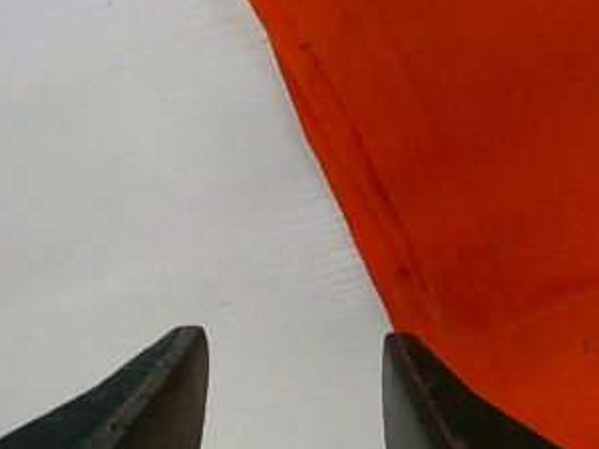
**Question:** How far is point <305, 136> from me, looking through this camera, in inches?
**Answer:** about 9.4 in

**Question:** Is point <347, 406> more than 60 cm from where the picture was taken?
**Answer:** no

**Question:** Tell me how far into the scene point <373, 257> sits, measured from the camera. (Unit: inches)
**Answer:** about 9.6 in

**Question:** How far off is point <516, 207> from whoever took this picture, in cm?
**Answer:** about 22.5 cm

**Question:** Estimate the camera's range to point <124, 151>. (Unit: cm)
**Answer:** about 25.4 cm

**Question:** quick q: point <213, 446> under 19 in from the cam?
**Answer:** yes

